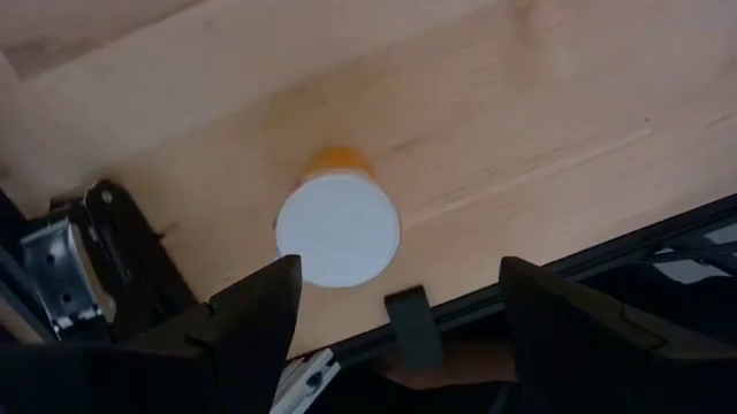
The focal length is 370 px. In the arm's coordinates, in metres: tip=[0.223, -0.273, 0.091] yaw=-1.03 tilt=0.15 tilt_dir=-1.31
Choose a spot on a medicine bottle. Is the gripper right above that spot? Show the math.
Medicine bottle: pixel (337, 228)
Where the gripper would land: (390, 238)
Gap right in the image ≈ -0.019 m
Gap up in the image ≈ 0.004 m
Image right, in the arm's axes = (cos(yaw), sin(yaw)) = (cos(-1.03), sin(-1.03)) = (0.515, -0.857)
Image up, in the arm's axes = (-sin(yaw), cos(yaw)) = (0.857, 0.515)
Move = gap right * image right + gap up * image up = -0.019 * (0.515, -0.857) + 0.004 * (0.857, 0.515) = (-0.006, 0.018) m
New position = tip + move = (0.223, -0.273) + (-0.006, 0.018) = (0.217, -0.255) m
Length of the move = sqrt((-0.006)^2 + 0.018^2) = 0.019 m
Lined up (within 0.02 m)? 0.019 < 0.02, so yes
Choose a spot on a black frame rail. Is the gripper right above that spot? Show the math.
Black frame rail: pixel (599, 259)
Where the gripper would land: (390, 238)
Gap right in the image ≈ 0.144 m
Gap up in the image ≈ -0.056 m
Image right, in the arm's axes = (cos(yaw), sin(yaw)) = (cos(-1.03), sin(-1.03)) = (0.515, -0.857)
Image up, in the arm's axes = (-sin(yaw), cos(yaw)) = (0.857, 0.515)
Move = gap right * image right + gap up * image up = 0.144 * (0.515, -0.857) + (-0.056) * (0.857, 0.515) = (0.026, -0.152) m
New position = tip + move = (0.223, -0.273) + (0.026, -0.152) = (0.249, -0.425) m
Length of the move = sqrt(0.026^2 + (-0.152)^2) = 0.154 m
Lined up (within 0.02 m)? 0.154 >= 0.02, so no
